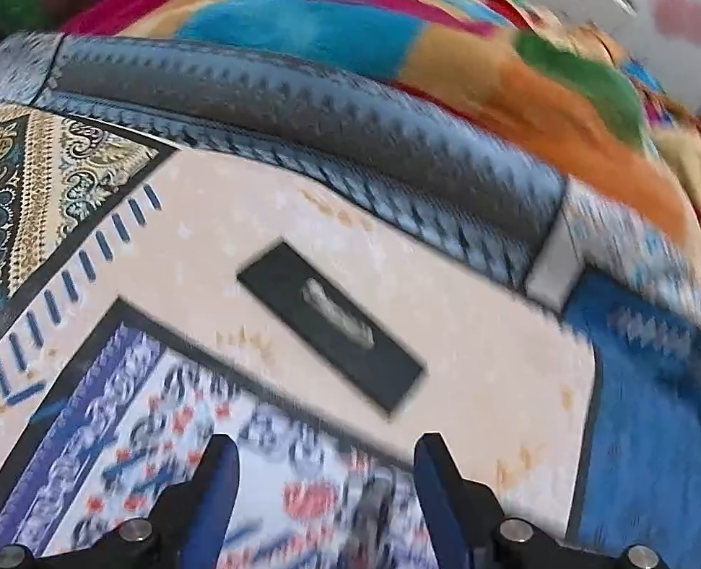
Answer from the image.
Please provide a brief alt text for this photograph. Gripper above a patterned fabric surface
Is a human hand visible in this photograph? No, none is visible.
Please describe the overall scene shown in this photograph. A dark, flat rectangular item with a pale marking lies on a cream area of a fabric printed with ornate, patchwork-style patterns. Colorful bunched fabric in blue, orange, green and other shades is visible in the background. Two dark gripper fingers extend into view from the bottom edge.
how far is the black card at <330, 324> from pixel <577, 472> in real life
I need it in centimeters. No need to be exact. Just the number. 12
